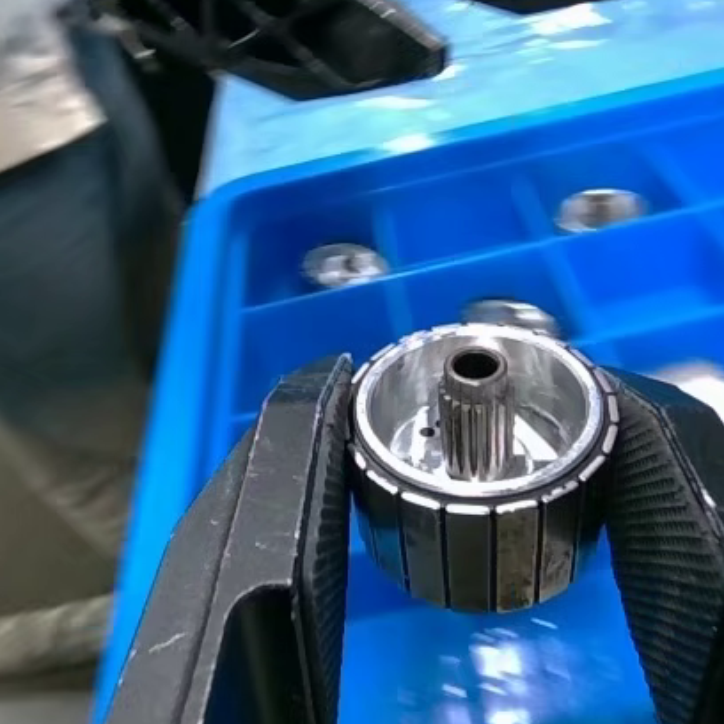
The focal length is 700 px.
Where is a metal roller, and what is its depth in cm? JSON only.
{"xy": [480, 458], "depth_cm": 8.3}
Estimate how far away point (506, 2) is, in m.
0.15
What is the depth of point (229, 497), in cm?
6.8
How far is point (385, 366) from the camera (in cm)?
9.2
